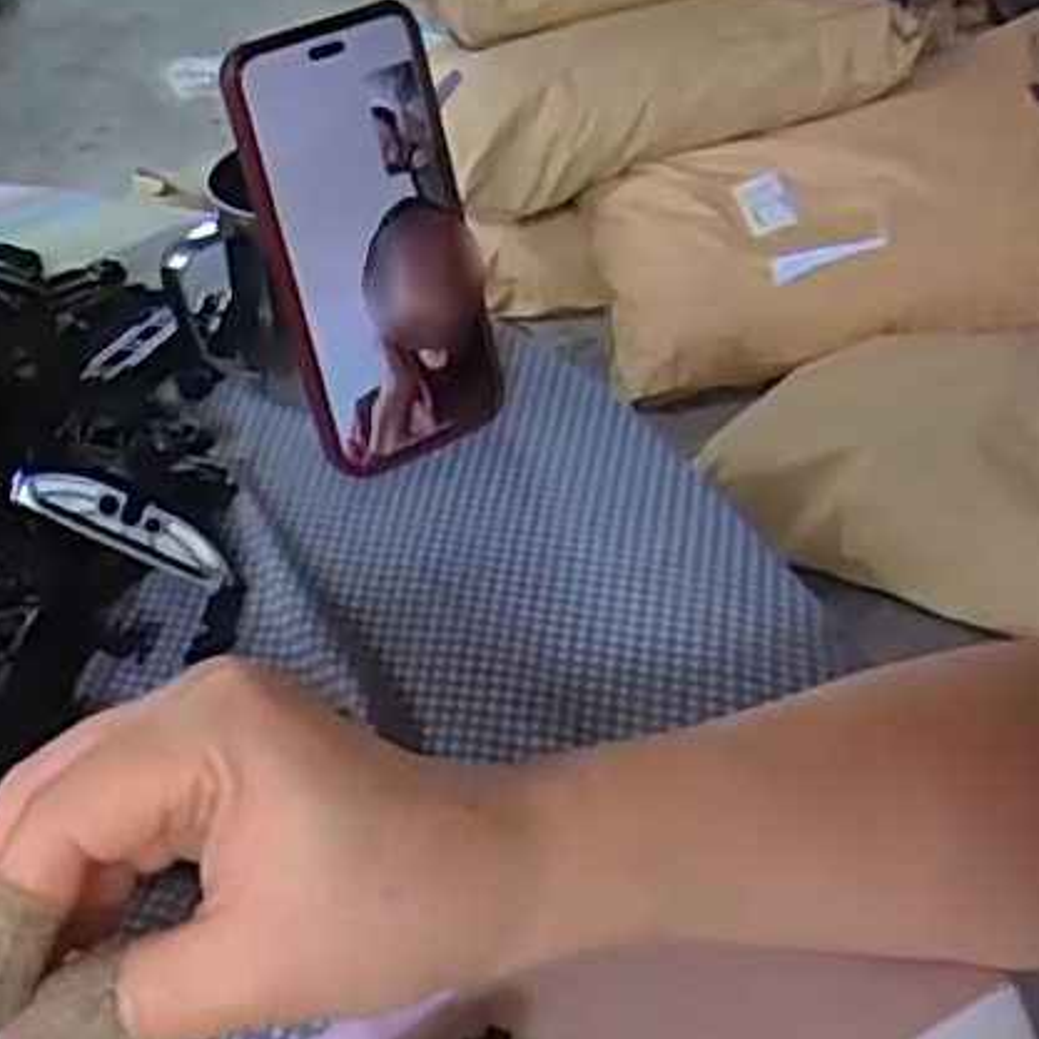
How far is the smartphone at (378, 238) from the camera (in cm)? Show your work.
Opposite edges: (304, 24), (428, 452)
Real size across the line of sight ≈ 15.8 cm
Size in the image = √((428 − 304)² + (452 − 24)²) = 446 px
Focal length ≈ 1450 px
Depth = focal length × real size ÷ size in the image = 1450 × 15.8 ÷ 446 = 51.4 cm
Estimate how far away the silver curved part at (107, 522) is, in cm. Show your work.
Opposite edges: (13, 474), (232, 573)
Real size across the line of sight ≈ 7.9 cm
Size in the image = √((232 − 13)² + (573 − 474)²) = 240 px
Depth = focal length × real size ÷ size in the image = 1450 × 7.9 ÷ 240 = 47.7 cm
